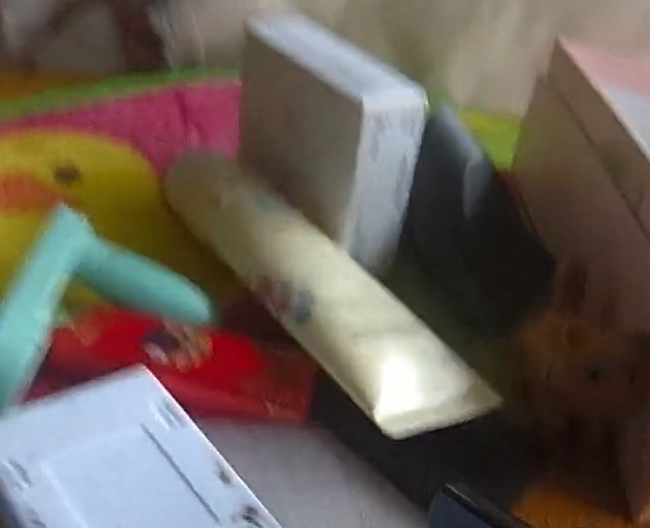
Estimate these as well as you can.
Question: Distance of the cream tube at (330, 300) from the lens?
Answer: Close to 19.6cm.

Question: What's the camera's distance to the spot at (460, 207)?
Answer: I'd estimate 24.4cm.

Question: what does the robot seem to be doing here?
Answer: maybe sorting or picking up cluttered items

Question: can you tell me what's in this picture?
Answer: it's a blurry view of a cluttered surface with a pale squeeze tube, some boxes, a teal object, a shiny red packet, a dark item and a small fuzzy orange-brown thing, with a colorful cloth that has a yellow duck on it.

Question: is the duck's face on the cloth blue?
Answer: no, it's yellow

